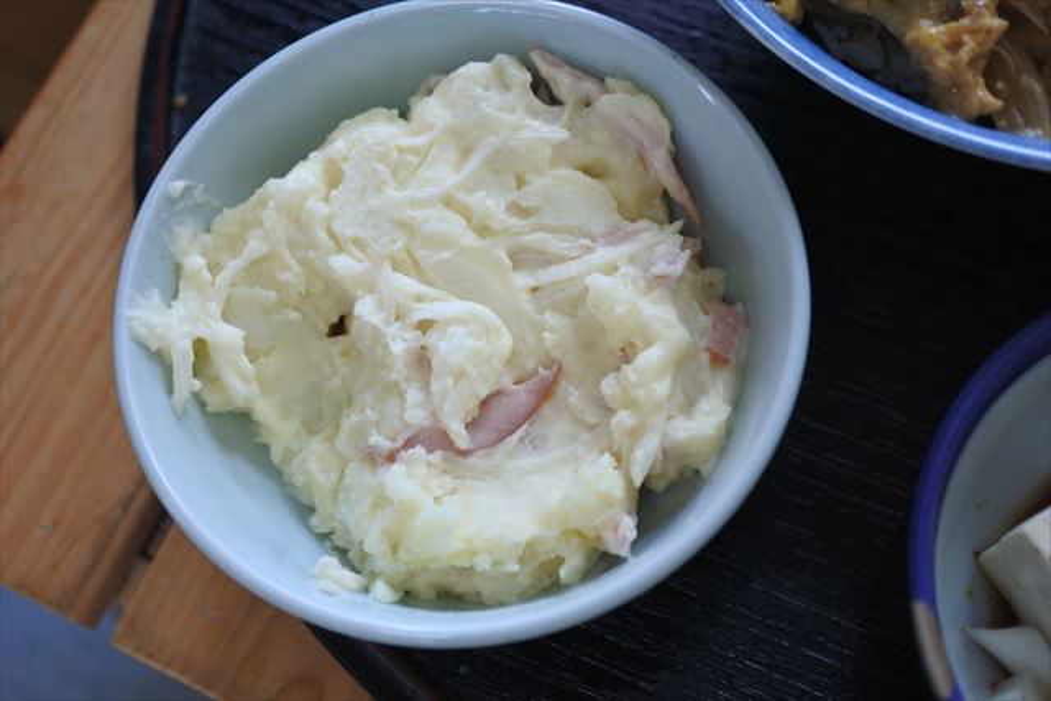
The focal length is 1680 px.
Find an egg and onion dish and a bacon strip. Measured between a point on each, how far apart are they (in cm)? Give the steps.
Egg and onion dish: pixel (463, 332), depth ≈ 27.4 cm
Bacon strip: pixel (491, 417), depth ≈ 27.5 cm
Gap in the image plane ≈ 1.5 cm
Depth gap = 27.5 - 27.4 = 0.1 cm
Straight-line distance = sqrt(gap in the image plane^2 + depth gap^2) = sqrt(1.5^2 + 0.1^2) = 1.5 cm
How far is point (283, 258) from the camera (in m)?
0.285
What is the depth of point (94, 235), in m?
0.328
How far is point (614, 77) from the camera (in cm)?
29.0
